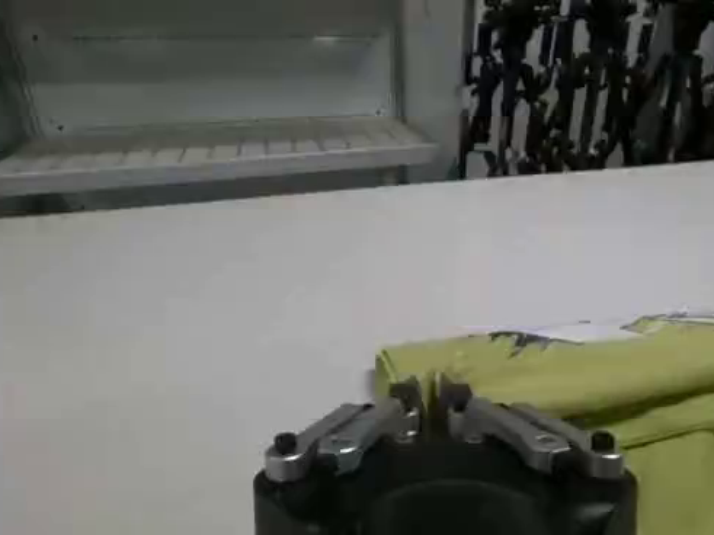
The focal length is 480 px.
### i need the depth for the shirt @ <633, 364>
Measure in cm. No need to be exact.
Looks like 22 cm.

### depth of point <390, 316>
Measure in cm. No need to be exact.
I'd say 33 cm.

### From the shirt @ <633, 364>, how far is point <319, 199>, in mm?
Roughly 403 mm in a straight line.

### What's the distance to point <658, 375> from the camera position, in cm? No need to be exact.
Approximately 21 cm.

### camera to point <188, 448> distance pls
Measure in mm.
238 mm or so.

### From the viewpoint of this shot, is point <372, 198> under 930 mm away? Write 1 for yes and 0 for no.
1

